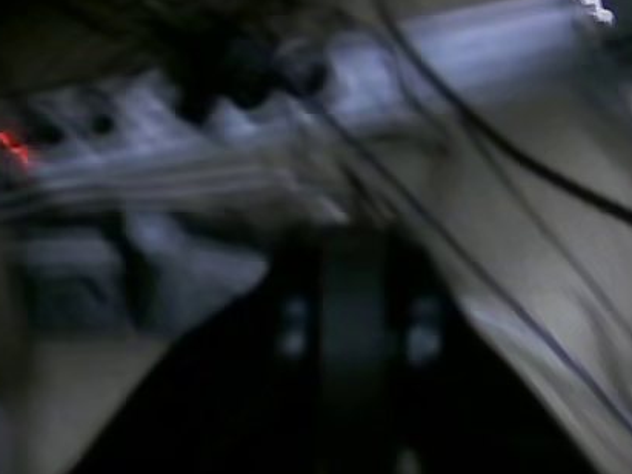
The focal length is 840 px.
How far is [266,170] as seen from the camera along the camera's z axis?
0.71m

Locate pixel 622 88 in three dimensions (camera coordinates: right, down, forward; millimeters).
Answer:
(238, -114, 649)

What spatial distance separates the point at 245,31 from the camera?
0.68 metres

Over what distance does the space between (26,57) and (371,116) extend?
30.5 centimetres

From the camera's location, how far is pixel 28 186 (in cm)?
68.4

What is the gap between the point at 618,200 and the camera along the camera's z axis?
2.221 feet

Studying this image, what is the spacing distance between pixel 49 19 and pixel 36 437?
36.2 centimetres

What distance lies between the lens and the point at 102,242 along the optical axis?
0.70 meters

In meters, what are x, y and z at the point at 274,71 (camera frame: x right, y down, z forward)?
(-0.030, -0.122, 0.632)

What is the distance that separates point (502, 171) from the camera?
692 millimetres

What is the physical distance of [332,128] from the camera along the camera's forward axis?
26.43 inches

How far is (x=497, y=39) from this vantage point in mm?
626

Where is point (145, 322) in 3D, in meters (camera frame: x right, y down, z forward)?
(-0.142, 0.072, 0.700)

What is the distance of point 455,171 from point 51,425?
41.6cm

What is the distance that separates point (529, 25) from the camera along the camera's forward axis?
0.62 meters

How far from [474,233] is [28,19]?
0.42 metres
